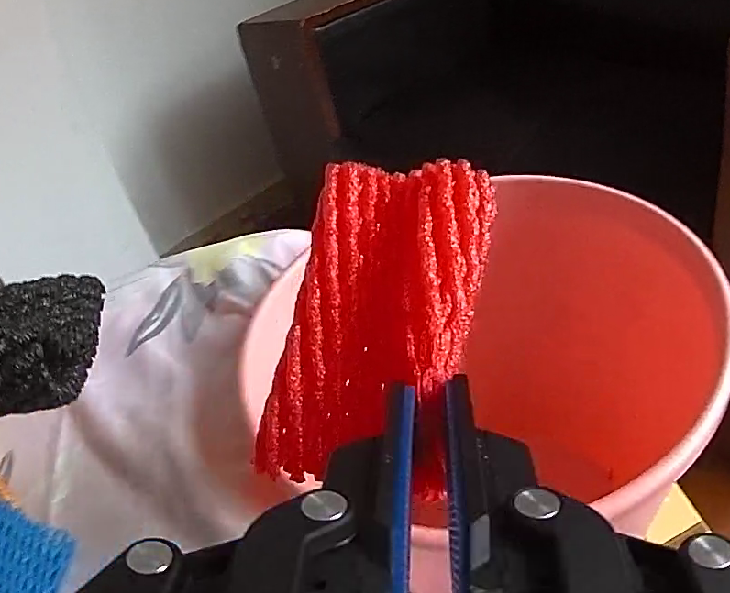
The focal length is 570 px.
Q: Point <635, 80> or the pink bucket at <707, 342>: which one is farther away from the camera?
A: Comparing how far point <635, 80> and the pink bucket at <707, 342> are from the camera, the farther is point <635, 80>.
Q: Depth of point <626, 392> from the viewer?
A: In this image, the depth of point <626, 392> is roughly 0.325 meters.
Q: From the camera's point of view, is point <147, 126> or point <7, 510> farther away?
A: As for point <7, 510> and point <147, 126>, the farther away is point <147, 126>.
Q: How much distance separates the camera from point <134, 357>?
A: The camera sees point <134, 357> at a depth of 0.335 meters.
Q: Please estimate how far point <635, 80> lies from the pink bucket at <707, 342>.
A: Point <635, 80> and the pink bucket at <707, 342> are 0.704 meters apart.
Q: Tell me how far into the scene point <117, 81> sits, measured from the camera.
A: The depth of point <117, 81> is 1.035 meters.
